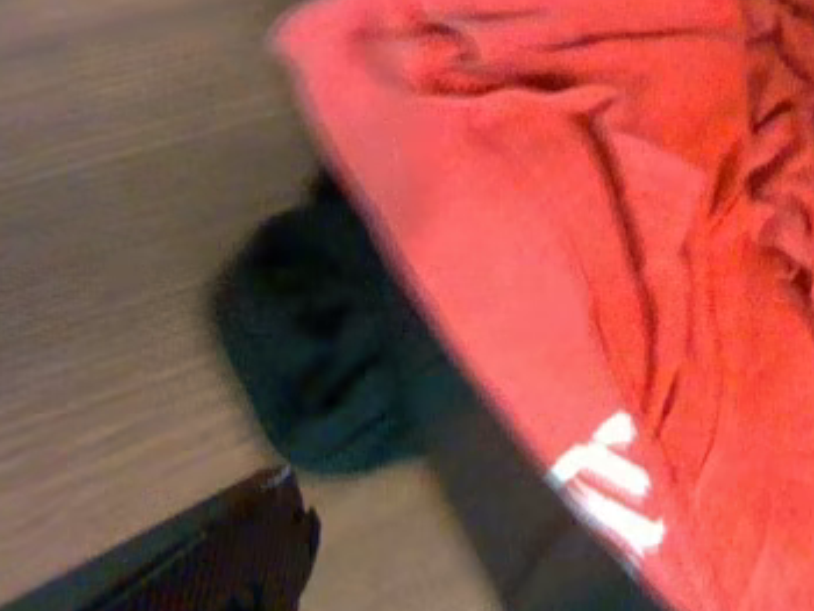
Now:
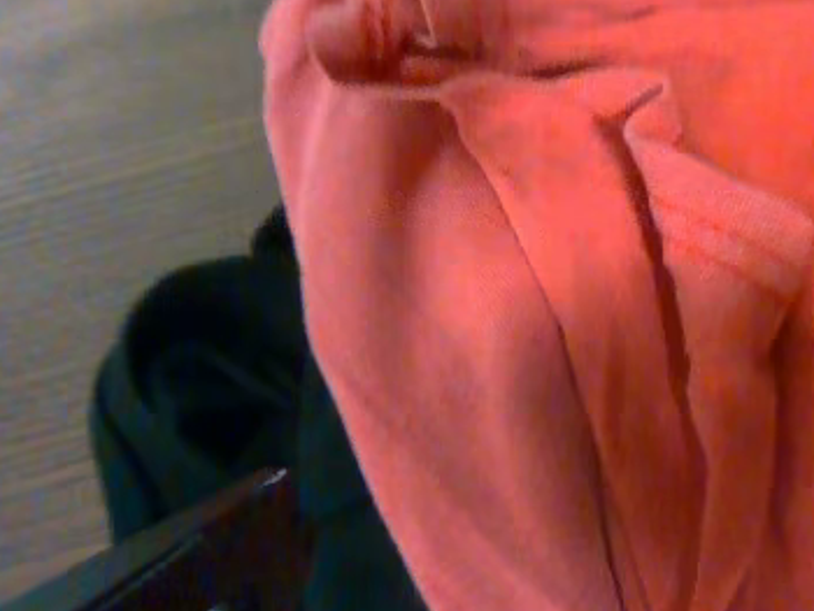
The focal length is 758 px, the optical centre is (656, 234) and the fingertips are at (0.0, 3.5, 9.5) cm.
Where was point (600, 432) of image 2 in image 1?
[596, 298]
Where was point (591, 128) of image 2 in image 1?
[570, 120]
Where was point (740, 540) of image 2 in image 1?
[676, 350]
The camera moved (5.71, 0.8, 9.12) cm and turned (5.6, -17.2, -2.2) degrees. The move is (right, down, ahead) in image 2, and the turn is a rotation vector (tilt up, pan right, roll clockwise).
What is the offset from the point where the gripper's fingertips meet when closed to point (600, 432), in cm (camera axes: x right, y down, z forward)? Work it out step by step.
Match in image 1: (596, 298)
Lens distortion: small
With the camera's turn undone = (596, 298) rotated by (-5.6, 17.2, 2.2) degrees = (823, 378)
Parallax in x = 823 - 600 = 223 px
Pixels from centre = 823 - 656 = 167 px
Depth = (focal length × move right - pixels from centre × move ahead) / parallax = (758 × 5.71 - 167 × 9.12) / 223 = (4328.18 - 1523.04) / 223 = 2805.14 / 223 = 12.6 cm
Right of the camera = (x - centre x) × depth / focal length = (600 - 656) × 12.6 / 758 = -0.9 cm
Down from the camera = (y - centre y) × depth / focal length = (432 - 234) × 12.6 / 758 = 3.3 cm
From the fingertips = (right, down, depth) - fingertips = (-0.9, 3.3, 12.6) - (0.0, 3.5, 9.5) = (-0.9, -0.2, 3.1) cm
If I closed now, would that point be between the fingertips? no
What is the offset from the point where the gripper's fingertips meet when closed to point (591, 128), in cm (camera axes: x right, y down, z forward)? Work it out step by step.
Match in image 1: (570, 120)
Lens distortion: small
With the camera's turn undone = (570, 120) rotated by (-5.6, 17.2, 2.2) degrees = (803, 196)
Parallax in x = 803 - 591 = 212 px
Pixels from centre = 803 - 656 = 147 px
Depth = (focal length × move right - pixels from centre × move ahead) / parallax = (758 × 5.71 - 147 × 9.12) / 212 = (4328.18 - 1340.64) / 212 = 2987.54 / 212 = 14.1 cm
Right of the camera = (x - centre x) × depth / focal length = (591 - 656) × 14.1 / 758 = -1.2 cm
Down from the camera = (y - centre y) × depth / focal length = (128 - 234) × 14.1 / 758 = -2.0 cm
From the fingertips = (right, down, depth) - fingertips = (-1.2, -2.0, 14.1) - (0.0, 3.5, 9.5) = (-1.2, -5.5, 4.6) cm
If I closed now, would that point be between the fingertips? no
